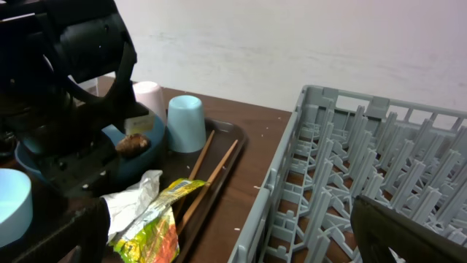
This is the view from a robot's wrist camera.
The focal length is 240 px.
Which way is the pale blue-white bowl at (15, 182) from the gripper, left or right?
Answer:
Confirmed: left.
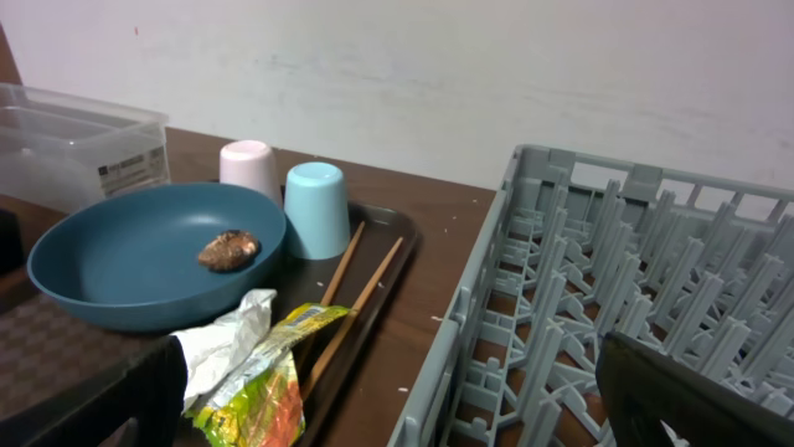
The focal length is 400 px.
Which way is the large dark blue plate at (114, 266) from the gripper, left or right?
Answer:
Confirmed: left.
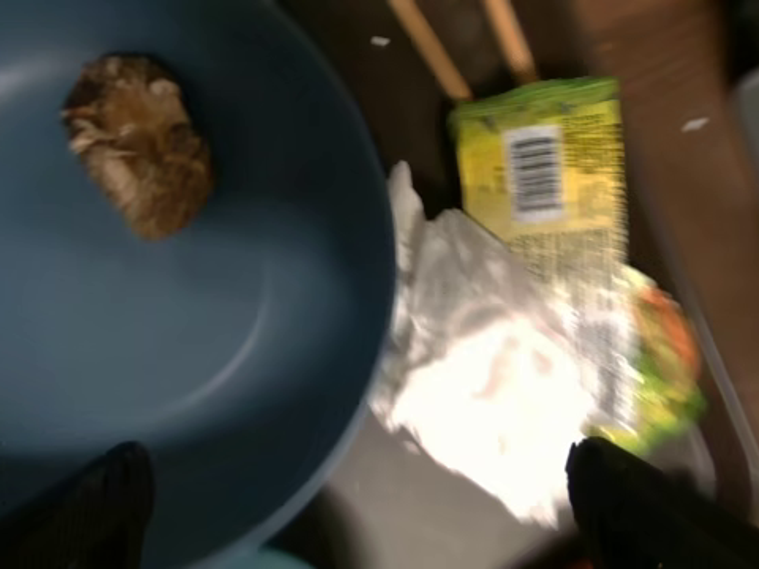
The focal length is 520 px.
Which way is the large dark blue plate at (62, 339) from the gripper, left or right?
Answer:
Confirmed: left.
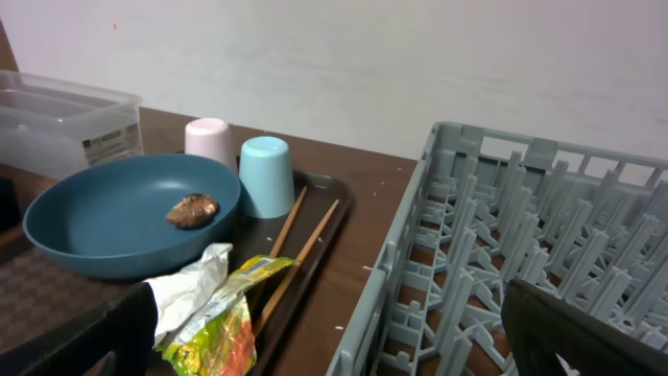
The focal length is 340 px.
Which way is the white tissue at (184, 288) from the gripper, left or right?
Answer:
Confirmed: left.
